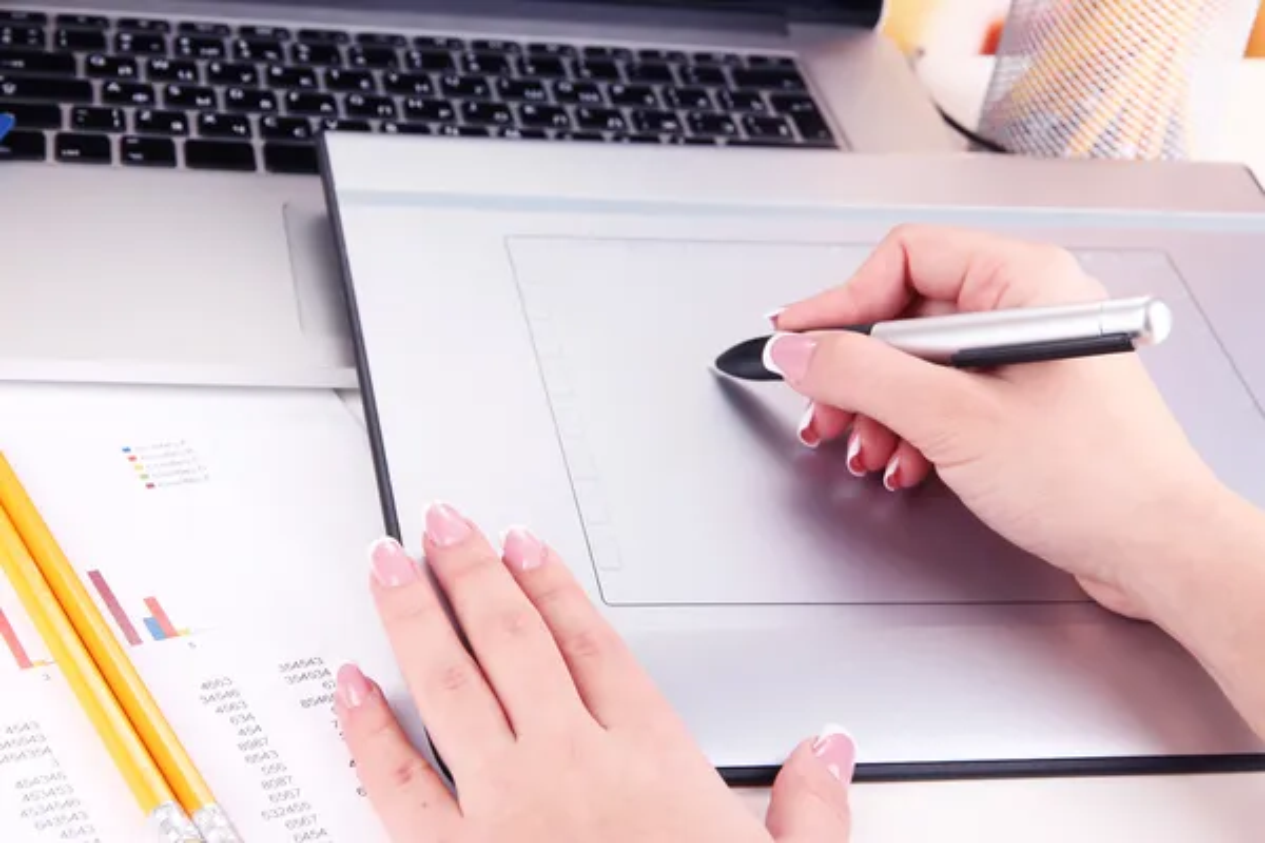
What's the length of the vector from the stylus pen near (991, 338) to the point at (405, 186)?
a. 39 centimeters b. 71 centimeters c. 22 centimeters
c. 22 centimeters

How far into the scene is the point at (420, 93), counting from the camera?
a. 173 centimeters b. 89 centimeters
b. 89 centimeters

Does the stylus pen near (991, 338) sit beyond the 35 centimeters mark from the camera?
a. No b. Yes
b. Yes

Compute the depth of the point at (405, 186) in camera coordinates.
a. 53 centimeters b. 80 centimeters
b. 80 centimeters

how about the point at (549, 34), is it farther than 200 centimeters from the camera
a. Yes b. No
b. No

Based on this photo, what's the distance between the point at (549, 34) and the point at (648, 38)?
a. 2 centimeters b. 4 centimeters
b. 4 centimeters

